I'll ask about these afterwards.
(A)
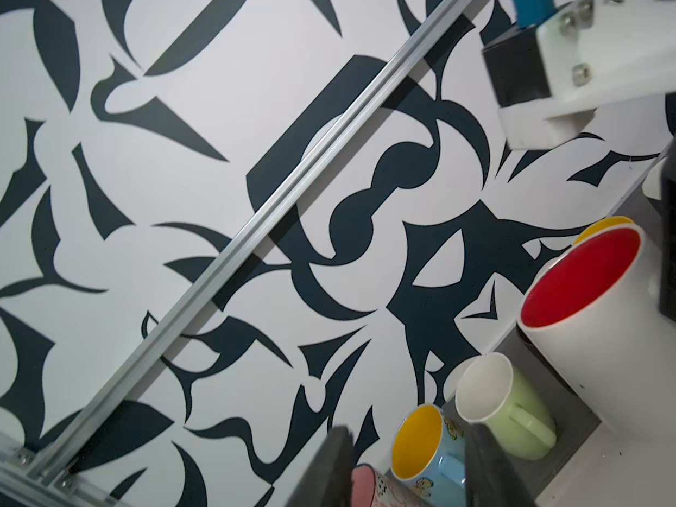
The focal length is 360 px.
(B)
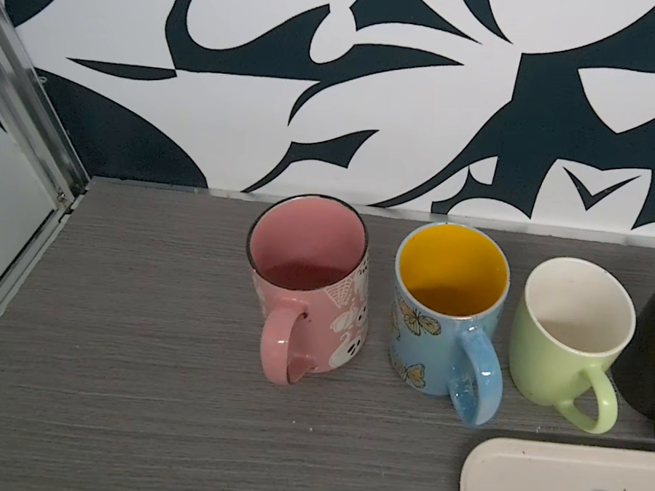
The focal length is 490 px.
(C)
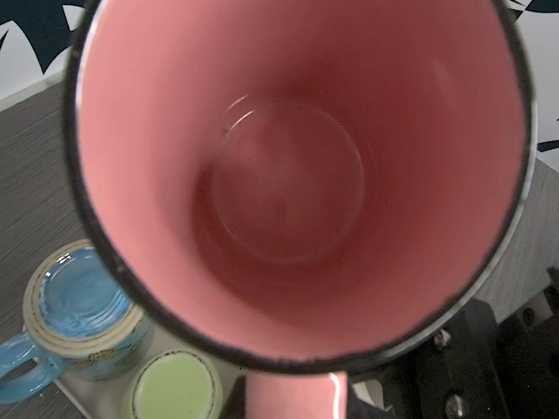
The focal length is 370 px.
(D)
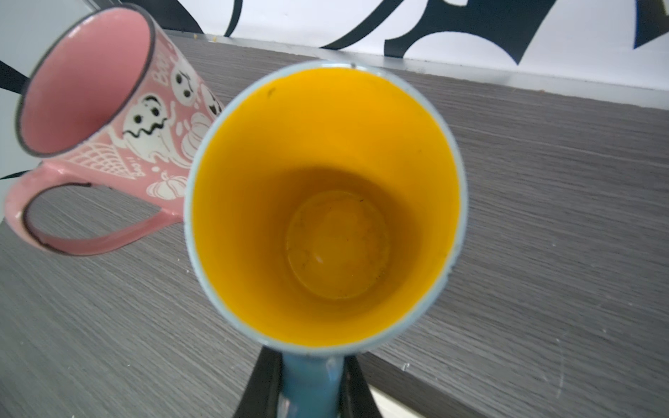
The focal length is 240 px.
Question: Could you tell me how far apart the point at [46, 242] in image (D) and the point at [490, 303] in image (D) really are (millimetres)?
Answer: 259

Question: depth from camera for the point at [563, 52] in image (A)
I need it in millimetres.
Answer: 119

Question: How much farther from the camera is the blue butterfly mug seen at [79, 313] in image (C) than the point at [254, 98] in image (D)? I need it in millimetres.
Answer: 189

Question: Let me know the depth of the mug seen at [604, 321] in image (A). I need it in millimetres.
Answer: 149

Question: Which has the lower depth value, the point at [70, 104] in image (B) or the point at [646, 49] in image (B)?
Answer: point at [646, 49] in image (B)

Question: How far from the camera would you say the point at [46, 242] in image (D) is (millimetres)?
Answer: 117

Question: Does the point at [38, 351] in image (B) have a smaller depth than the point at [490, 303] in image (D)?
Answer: Nope

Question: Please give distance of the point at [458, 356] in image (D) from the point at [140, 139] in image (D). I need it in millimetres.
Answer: 212

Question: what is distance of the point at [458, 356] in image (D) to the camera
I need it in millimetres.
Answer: 152

